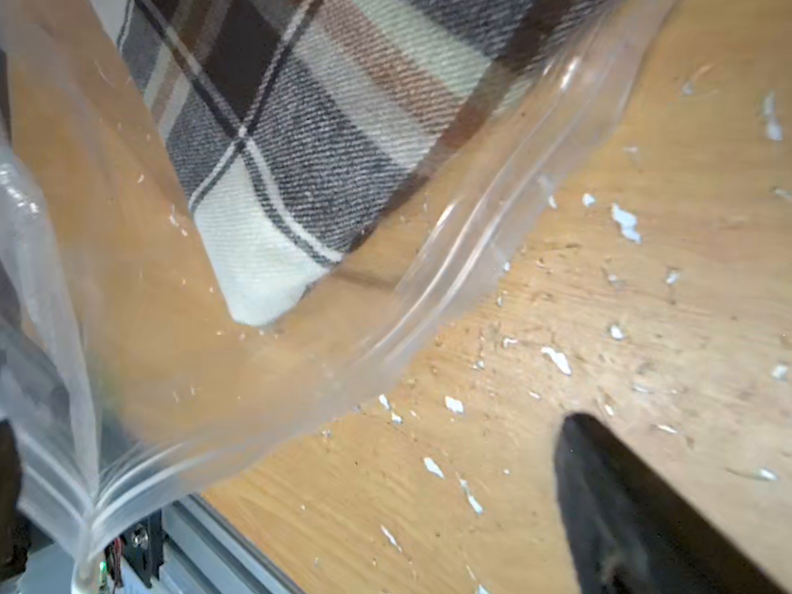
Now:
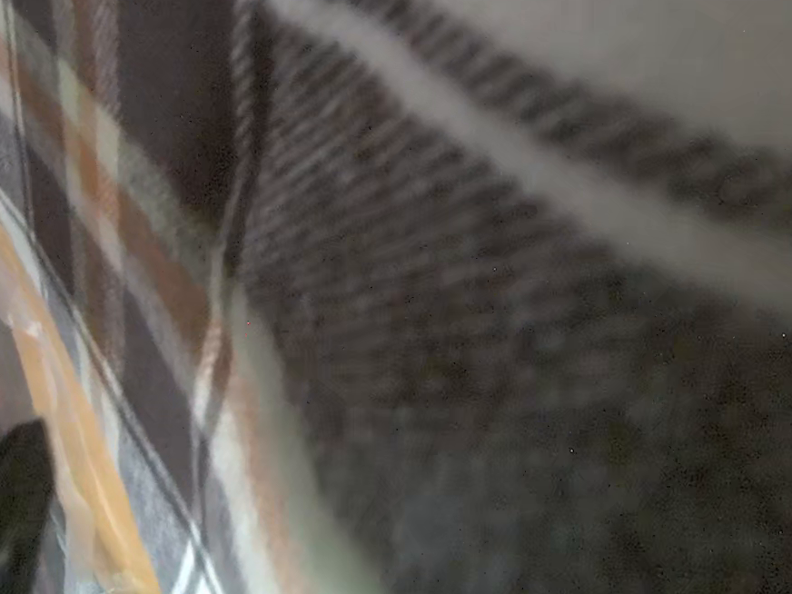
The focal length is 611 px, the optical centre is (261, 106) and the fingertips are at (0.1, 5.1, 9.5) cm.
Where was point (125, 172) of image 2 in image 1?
out of view
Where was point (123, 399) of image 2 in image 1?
[200, 72]
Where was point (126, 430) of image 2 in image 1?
[196, 94]
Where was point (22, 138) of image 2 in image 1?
out of view
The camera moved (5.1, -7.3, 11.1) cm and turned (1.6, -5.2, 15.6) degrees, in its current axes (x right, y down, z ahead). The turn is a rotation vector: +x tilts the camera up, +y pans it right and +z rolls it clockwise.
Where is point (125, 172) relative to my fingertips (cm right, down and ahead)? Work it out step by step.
Same point in image 1: out of view, so can't triangulate
Depth by eye ≈ 14.4 cm
Right of the camera ≈ -3.2 cm
Down from the camera ≈ 1.4 cm
From the fingertips = (right, down, depth) - fingertips = (-3.2, 1.4, 14.4) - (0.1, 5.1, 9.5) = (-3.3, -3.7, 4.9) cm
Would closing now pinch that exact spot? no
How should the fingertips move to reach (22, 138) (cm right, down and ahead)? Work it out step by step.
Same point in image 1: out of view, so can't triangulate
Depth by eye ≈ 22.3 cm
Right of the camera = (x - centre x) * depth / focal length = (22 - 261) * 22.3 / 611 = -8.7 cm
Down from the camera = (y - centre y) * depth / focal length = (138 - 106) * 22.3 / 611 = 1.2 cm
From the fingertips = (right, down, depth) - fingertips = (-8.7, 1.2, 22.3) - (0.1, 5.1, 9.5) = (-8.8, -3.9, 12.8) cm
Would closing now pinch that exact spot? no
